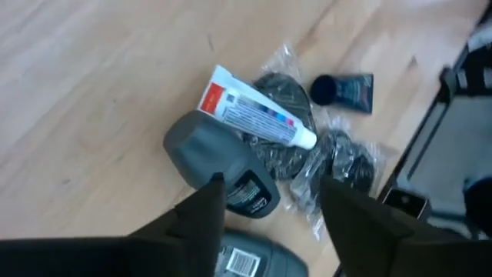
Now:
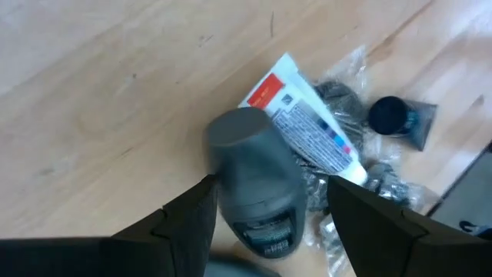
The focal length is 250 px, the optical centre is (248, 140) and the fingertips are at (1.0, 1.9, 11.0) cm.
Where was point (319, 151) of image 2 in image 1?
[268, 129]
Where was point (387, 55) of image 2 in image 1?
[314, 42]
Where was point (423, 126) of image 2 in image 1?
[362, 93]
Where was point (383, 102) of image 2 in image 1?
[317, 80]
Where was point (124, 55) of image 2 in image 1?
[105, 87]
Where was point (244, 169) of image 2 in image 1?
[195, 156]
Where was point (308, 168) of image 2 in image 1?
[268, 145]
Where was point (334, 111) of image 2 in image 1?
[276, 96]
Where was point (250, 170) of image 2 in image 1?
[200, 155]
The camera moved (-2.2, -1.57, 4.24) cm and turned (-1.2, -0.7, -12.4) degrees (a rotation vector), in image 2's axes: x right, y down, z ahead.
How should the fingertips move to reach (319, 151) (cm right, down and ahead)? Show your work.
Match in image 1: (268, 129)
Lens distortion: small
Without the rotation = (268, 129) rotated by (1.2, 0.7, 12.4) degrees = (274, 129)
Disparity in x = 274 − 319 = -45 px
Pixels from centre = 274 − 248 = 26 px
Depth = (focal length × move right − pixels from centre × move ahead) ÷ disparity = (250 × (-2.2) − 26 × 4.24) ÷ (-45) = (-550 − 110.24) ÷ (-45) = -660.24 ÷ (-45) = 14.7 cm
Right of the camera = (x − centre x) × depth ÷ focal length = (319 − 248) × 14.7 ÷ 250 = 4.2 cm
Down from the camera = (y − centre y) × depth ÷ focal length = (151 − 140) × 14.7 ÷ 250 = 0.6 cm
From the fingertips = (right, down, depth) − fingertips = (4.2, 0.6, 14.7) − (1.0, 1.9, 11.0) = (3.2, -1.3, 3.7) cm
Between the fingers? no
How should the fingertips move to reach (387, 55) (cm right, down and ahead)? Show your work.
Match in image 1: (314, 42)
Lens distortion: small
Without the rotation = (314, 42) rotated by (1.2, 0.7, 12.4) degrees = (338, 53)
Disparity in x = 338 − 387 = -49 px
Pixels from centre = 338 − 248 = 90 px
Depth = (focal length × move right − pixels from centre × move ahead) ÷ disparity = (250 × (-2.2) − 90 × 4.24) ÷ (-49) = (-550 − 381.6) ÷ (-49) = -931.6 ÷ (-49) = 19.0 cm
Right of the camera ≈ 10.7 cm
Down from the camera ≈ -6.6 cm
From the fingertips = (right, down, depth) − fingertips = (10.7, -6.6, 19.0) − (1.0, 1.9, 11.0) = (9.7, -8.5, 8.0) cm
Between the fingers? no
